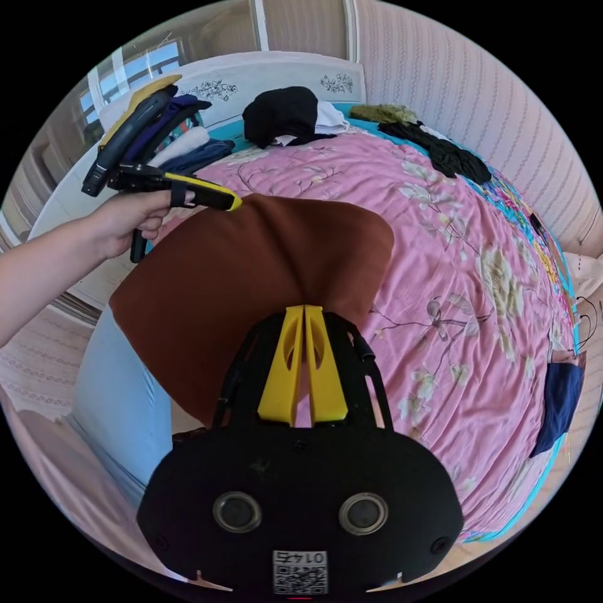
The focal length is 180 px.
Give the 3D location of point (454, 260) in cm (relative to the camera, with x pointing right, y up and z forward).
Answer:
(26.9, 8.0, 23.0)

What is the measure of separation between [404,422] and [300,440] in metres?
0.172

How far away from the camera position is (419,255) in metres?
0.226

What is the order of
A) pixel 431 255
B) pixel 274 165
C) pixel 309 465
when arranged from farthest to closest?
pixel 274 165 → pixel 431 255 → pixel 309 465

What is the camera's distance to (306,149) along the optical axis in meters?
0.369

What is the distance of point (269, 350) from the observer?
0.277ft

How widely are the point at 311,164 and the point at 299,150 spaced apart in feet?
0.379

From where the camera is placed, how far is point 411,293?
20.4 cm

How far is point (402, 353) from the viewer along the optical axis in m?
0.179

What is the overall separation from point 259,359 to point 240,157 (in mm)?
550

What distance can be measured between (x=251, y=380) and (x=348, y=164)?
45.6 centimetres

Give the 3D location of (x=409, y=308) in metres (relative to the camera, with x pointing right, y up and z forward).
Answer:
(0.139, -0.001, 0.198)

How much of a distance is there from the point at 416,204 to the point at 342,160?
0.203m

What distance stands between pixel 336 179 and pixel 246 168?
22.0cm

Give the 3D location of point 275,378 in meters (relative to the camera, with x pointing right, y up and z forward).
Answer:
(-0.010, -0.030, 0.072)

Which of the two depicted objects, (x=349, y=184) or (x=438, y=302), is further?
(x=349, y=184)

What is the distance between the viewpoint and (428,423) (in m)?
0.142

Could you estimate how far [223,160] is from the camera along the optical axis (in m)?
0.376

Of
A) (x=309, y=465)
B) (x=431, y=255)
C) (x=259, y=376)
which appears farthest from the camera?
(x=431, y=255)

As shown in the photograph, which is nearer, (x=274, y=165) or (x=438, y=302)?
(x=438, y=302)

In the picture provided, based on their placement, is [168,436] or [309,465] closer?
[309,465]

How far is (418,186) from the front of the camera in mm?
300

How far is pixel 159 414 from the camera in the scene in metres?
0.204
